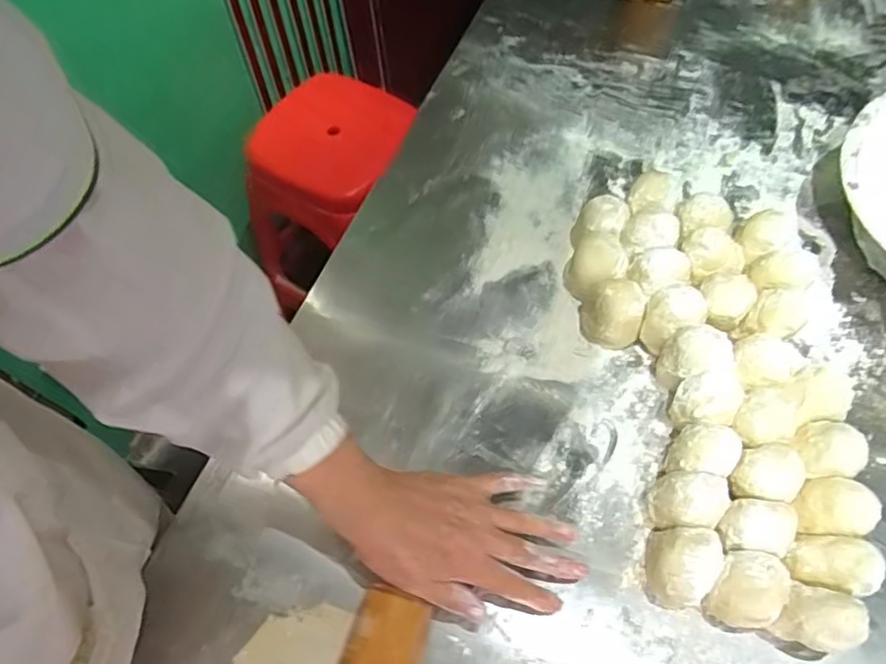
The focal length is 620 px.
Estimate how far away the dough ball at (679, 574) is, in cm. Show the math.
Opposite edges: (683, 528), (683, 609)
True size ≈ 6.3 cm
Size in the image = 609 - 528 = 81 px
Distance from the camera = focal length × true size / size in the image = 620 × 6.3 / 81 = 48.2 cm
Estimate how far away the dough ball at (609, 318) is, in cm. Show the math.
Opposite edges: (614, 279), (614, 350)
True size ≈ 6.6 cm
Size in the image = 350 - 279 = 71 px
Distance from the camera = focal length × true size / size in the image = 620 × 6.6 / 71 = 57.6 cm
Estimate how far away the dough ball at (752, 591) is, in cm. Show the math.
Opposite edges: (704, 599), (788, 598)
True size ≈ 6.4 cm
Size in the image = √((788 - 704)² + (599 - 598)²) = 84 px
Distance from the camera = focal length × true size / size in the image = 620 × 6.4 / 84 = 47.2 cm
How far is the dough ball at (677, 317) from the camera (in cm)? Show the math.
Opposite edges: (638, 339), (702, 295)
True size ≈ 7.2 cm
Size in the image = √((702 - 638)² + (339 - 295)²) = 78 px
Distance from the camera = focal length × true size / size in the image = 620 × 7.2 / 78 = 57.2 cm
